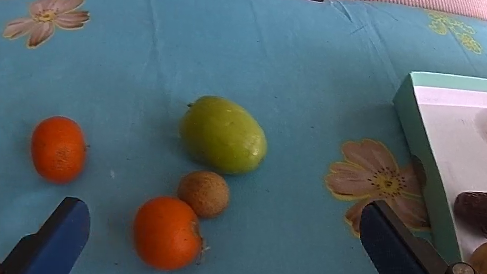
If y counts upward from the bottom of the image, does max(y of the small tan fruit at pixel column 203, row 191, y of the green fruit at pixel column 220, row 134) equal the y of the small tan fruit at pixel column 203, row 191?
no

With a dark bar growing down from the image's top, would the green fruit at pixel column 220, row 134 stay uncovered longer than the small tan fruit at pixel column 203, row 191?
no

